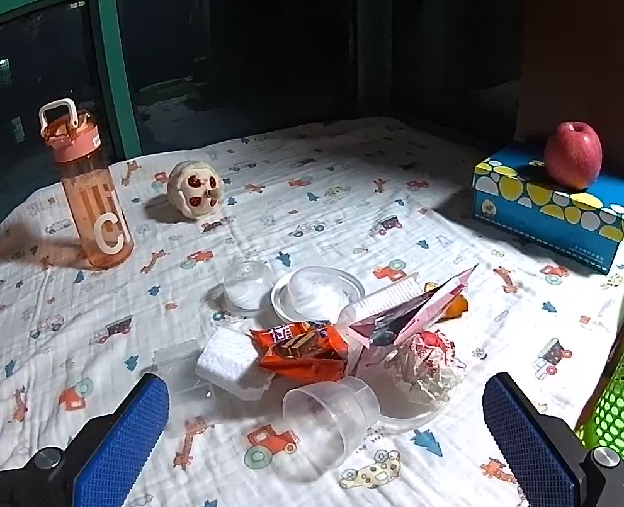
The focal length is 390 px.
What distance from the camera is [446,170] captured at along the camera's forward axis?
67.5 cm

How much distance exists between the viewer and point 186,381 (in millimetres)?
301

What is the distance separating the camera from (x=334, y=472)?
24.9 centimetres

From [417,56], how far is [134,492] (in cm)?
96.9

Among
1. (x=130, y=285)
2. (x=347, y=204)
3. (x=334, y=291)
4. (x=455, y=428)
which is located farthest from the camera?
(x=347, y=204)

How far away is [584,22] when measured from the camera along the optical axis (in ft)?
1.270

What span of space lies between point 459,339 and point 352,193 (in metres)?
0.330

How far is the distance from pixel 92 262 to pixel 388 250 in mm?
402

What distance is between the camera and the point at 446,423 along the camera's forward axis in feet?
0.887

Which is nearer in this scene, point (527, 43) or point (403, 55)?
point (527, 43)

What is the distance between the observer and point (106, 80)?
0.568 metres

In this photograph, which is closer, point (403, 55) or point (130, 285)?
point (130, 285)

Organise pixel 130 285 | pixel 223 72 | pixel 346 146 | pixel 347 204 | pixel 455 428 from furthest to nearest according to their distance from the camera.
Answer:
pixel 346 146, pixel 223 72, pixel 347 204, pixel 130 285, pixel 455 428

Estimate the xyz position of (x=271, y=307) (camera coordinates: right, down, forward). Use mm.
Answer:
(-43, 56, 406)

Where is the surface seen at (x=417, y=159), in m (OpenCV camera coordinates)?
(0.203, -0.183, 0.721)

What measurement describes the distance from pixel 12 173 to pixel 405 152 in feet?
2.535

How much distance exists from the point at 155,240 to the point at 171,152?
27.4 cm

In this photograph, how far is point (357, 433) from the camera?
0.799ft

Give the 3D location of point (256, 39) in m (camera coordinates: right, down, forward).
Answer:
(-0.118, -0.447, 0.719)

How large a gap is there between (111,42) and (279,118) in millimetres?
418

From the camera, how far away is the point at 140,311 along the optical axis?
411 mm

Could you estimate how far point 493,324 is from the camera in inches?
13.99

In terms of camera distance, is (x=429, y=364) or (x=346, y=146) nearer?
(x=429, y=364)
